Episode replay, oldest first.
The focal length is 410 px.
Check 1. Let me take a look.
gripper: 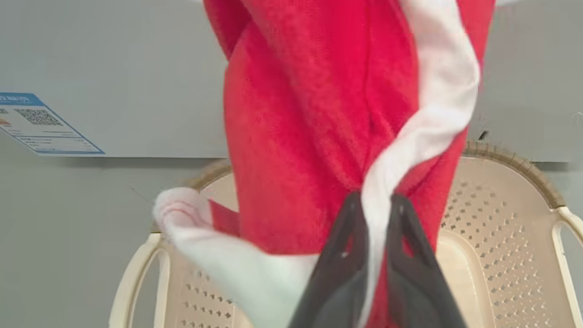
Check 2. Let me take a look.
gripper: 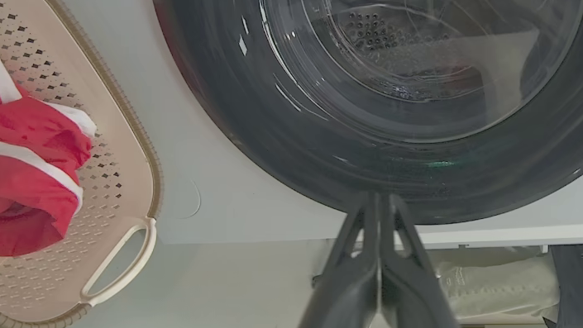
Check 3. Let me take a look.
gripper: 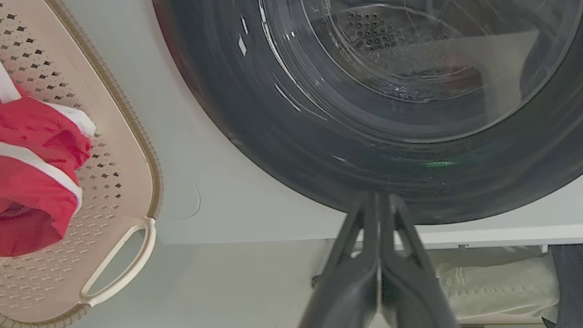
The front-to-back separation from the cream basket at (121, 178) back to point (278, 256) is 25 inches.
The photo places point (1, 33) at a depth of 16 inches.
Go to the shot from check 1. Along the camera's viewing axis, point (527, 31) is 9 inches out.
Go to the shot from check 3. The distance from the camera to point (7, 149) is 13 inches.
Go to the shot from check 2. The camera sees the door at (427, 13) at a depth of 15 inches.
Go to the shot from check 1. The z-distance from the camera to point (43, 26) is 10 inches.
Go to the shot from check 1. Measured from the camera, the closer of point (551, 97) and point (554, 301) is point (554, 301).
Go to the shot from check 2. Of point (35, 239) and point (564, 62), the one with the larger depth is point (35, 239).
